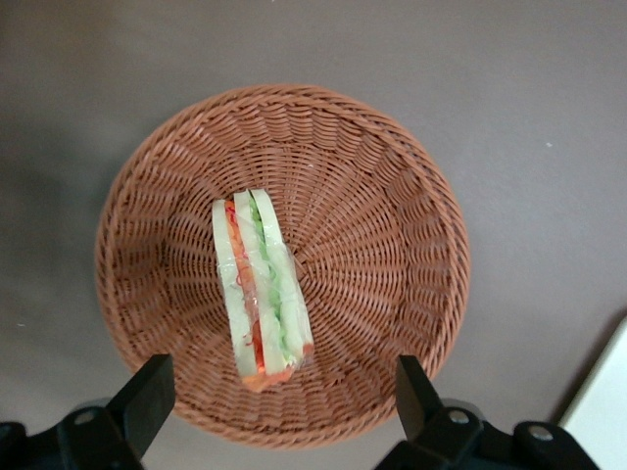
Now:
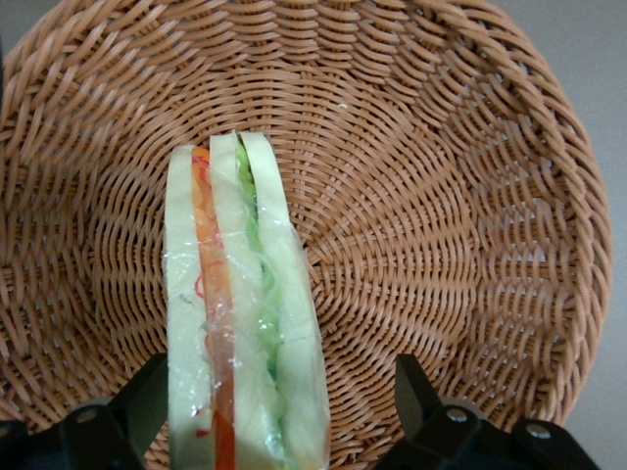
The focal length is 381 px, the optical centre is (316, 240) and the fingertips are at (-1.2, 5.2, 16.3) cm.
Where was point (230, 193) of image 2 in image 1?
[249, 228]
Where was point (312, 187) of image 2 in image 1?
[296, 217]
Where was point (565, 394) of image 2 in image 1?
[451, 324]
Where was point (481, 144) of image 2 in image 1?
[394, 182]
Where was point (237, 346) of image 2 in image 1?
[260, 306]
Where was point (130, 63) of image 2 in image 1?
[185, 157]
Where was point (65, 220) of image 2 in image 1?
[152, 249]
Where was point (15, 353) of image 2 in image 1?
[135, 329]
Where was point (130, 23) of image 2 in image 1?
[186, 140]
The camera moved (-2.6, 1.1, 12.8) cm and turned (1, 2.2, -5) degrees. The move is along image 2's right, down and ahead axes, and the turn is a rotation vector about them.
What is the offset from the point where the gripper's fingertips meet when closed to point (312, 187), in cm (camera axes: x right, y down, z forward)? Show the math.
In image 1: (296, 217)
Lens distortion: small
Corrected for the turn = (296, 217) rotated by (-1, -2.2, 5) degrees = (283, 221)
Disparity in y = 221 - 187 = 34 px
Pixels from centre = 221 - 240 = -19 px
Depth = (focal length · move down - pixels from centre · move ahead) / disparity = (381 · 1.1 - (-19) · 12.8) / 34 = (419.1 - (-243.2)) / 34 = 662.3 / 34 = 19.5 cm
Right of the camera = (x - centre x) · depth / focal length = (312 - 316) · 19.5 / 381 = -0.2 cm
Down from the camera = (y - centre y) · depth / focal length = (187 - 240) · 19.5 / 381 = -2.7 cm
From the fingertips = (right, down, depth) - fingertips = (-0.2, -2.7, 19.5) - (-1.2, 5.2, 16.3) = (1.0, -7.9, 3.2) cm
Would the fingertips close on that exact spot? no
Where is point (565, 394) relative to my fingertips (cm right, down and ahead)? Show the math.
In image 1: (451, 324)
Lens distortion: small
Corrected for the turn = (451, 324) rotated by (-1, -2.2, 5) degrees = (427, 341)
Disparity in x = 427 - 565 = -138 px
Pixels from centre = 427 - 316 = 111 px
Depth = (focal length · move right - pixels from centre · move ahead) / disparity = (381 · (-2.6) - 111 · 12.8) / (-138) = (-990.6 - 1420.8) / (-138) = -2411.4 / (-138) = 17.5 cm
Right of the camera ≈ 11.6 cm
Down from the camera ≈ 7.1 cm
From the fingertips = (right, down, depth) - fingertips = (11.6, 7.1, 17.5) - (-1.2, 5.2, 16.3) = (12.8, 1.9, 1.2) cm
Would the fingertips close on that exact spot? no
